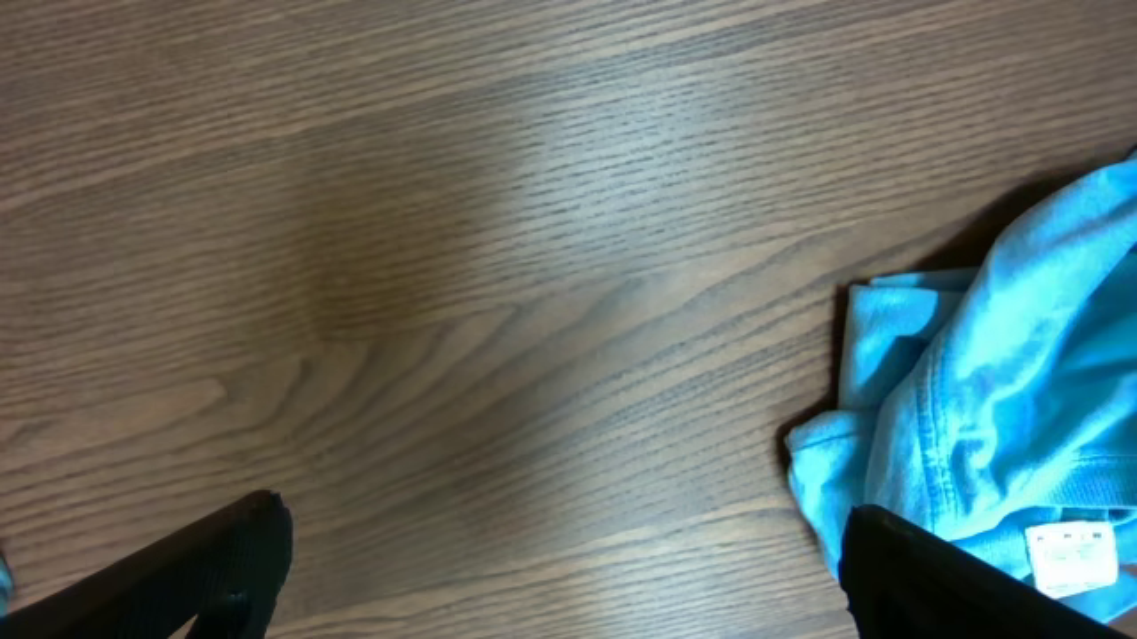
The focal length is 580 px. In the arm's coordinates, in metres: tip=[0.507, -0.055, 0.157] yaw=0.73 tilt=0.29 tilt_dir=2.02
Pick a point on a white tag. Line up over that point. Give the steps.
White tag: pixel (1072, 547)
Spot straight below the gripper: (537, 334)
Gap right in the picture ≈ 0.252 m
Gap up in the picture ≈ -0.101 m
Picture right, in the arm's axes = (cos(yaw), sin(yaw)) = (cos(0.73), sin(0.73)) = (0.745, 0.667)
Picture up, in the arm's axes = (-sin(yaw), cos(yaw)) = (-0.667, 0.745)
Move = gap right × picture right + gap up × picture up = 0.252 × (0.745, 0.667) + (-0.101) × (-0.667, 0.745) = (0.255, 0.093) m
Target = tip + move = (0.507, -0.055) + (0.255, 0.093) = (0.762, 0.038) m
Distance to move = √(0.255² + 0.093²) = 0.271 m
Lined up before moving (within 0.02 m)? 0.271 ≥ 0.02, so no
